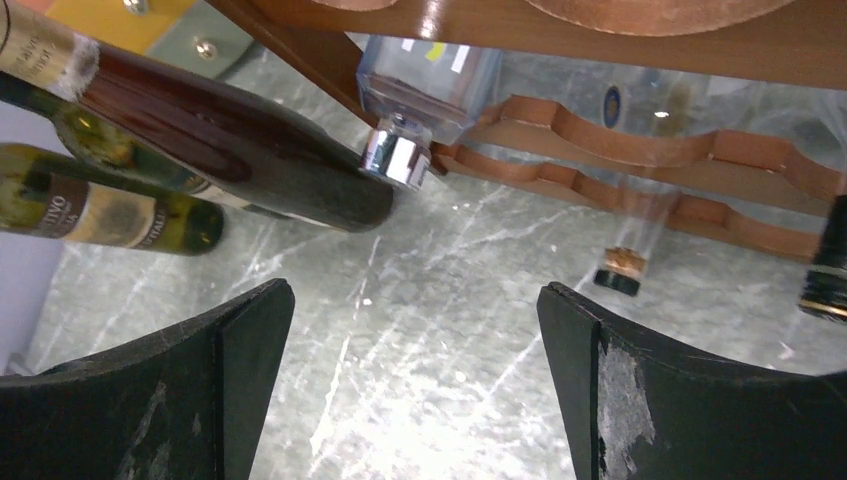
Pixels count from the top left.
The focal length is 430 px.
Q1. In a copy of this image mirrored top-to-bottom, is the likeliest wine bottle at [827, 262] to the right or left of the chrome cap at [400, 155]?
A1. right

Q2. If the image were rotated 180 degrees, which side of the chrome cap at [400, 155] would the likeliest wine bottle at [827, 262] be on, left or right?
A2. left

